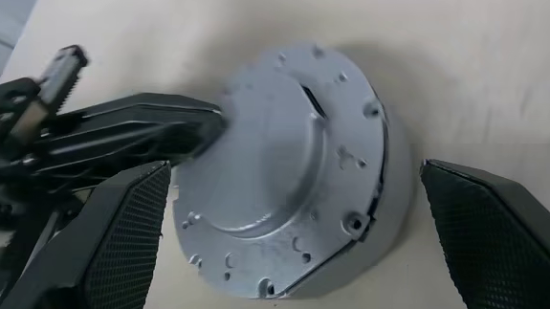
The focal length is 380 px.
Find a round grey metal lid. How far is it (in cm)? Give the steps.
Location: (279, 194)
Edges: (219, 288), (352, 62)
Size in the image = sqrt((352 - 219)^2 + (288 - 62)^2) = 262 px
True size ≈ 9.2 cm
Depth = focal length * true size / size in the image = 380 * 9.2 / 262 = 13.3 cm
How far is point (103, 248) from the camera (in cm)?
6.3
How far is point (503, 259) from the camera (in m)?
0.07
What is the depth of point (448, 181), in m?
0.09
